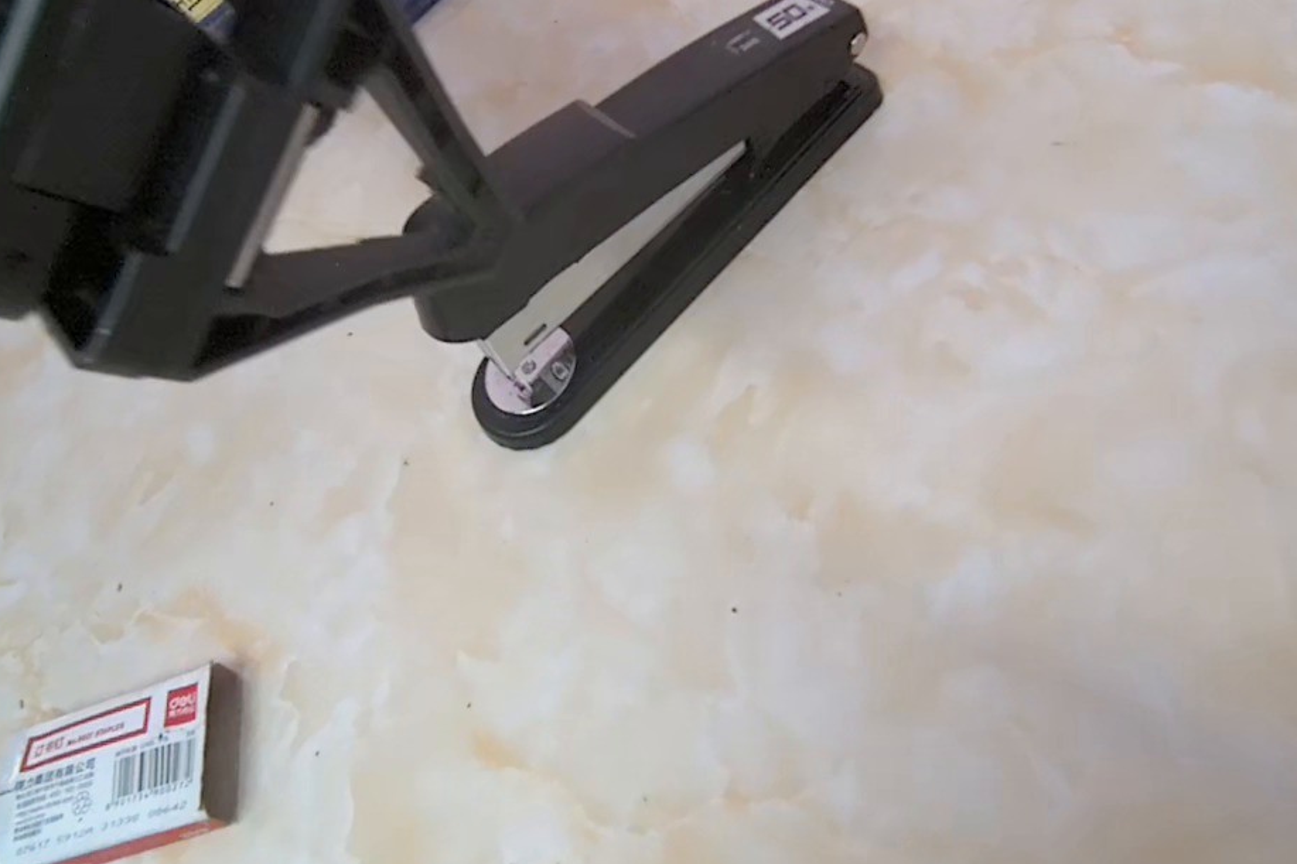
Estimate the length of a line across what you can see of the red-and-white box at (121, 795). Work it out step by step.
True span ~ 4.2 cm
Endpoints: (92, 706), (140, 851)
Span in pixels = sqrt((140 - 92)**2 + (851 - 706)**2) = 153 px
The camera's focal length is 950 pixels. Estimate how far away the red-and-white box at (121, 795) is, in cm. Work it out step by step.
Distance from the camera = focal length * true span / span in pixels = 950 * 4.2 / 153 = 26.1 cm
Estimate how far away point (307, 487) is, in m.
0.297
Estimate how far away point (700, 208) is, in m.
0.279
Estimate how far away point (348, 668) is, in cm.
26.3
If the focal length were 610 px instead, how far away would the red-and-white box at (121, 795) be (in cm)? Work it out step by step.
Distance from the camera = focal length * true span / span in pixels = 610 * 4.2 / 153 = 16.7 cm
